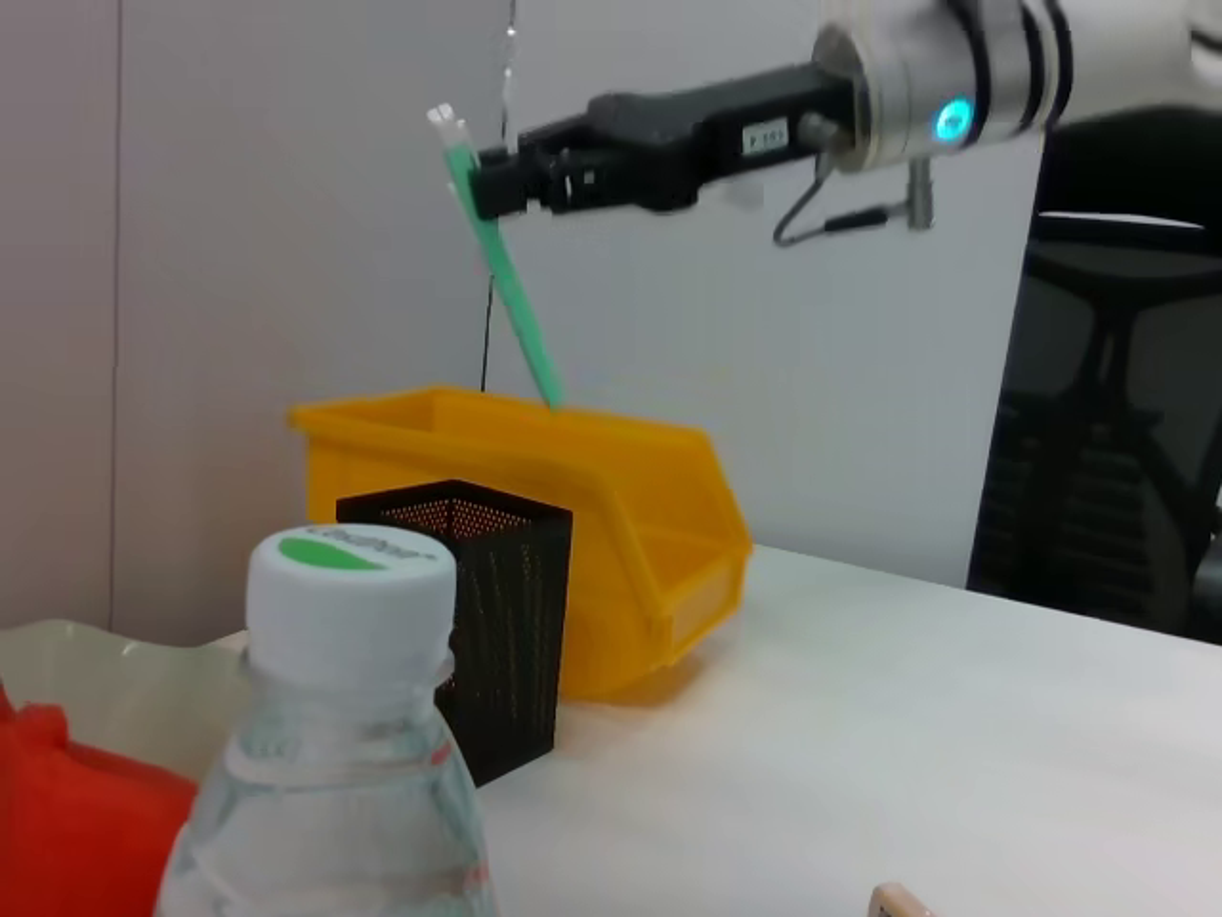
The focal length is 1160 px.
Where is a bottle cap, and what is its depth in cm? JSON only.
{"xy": [350, 602], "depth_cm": 17.0}
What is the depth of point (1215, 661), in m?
0.72
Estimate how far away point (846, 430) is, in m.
0.88
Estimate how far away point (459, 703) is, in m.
0.45
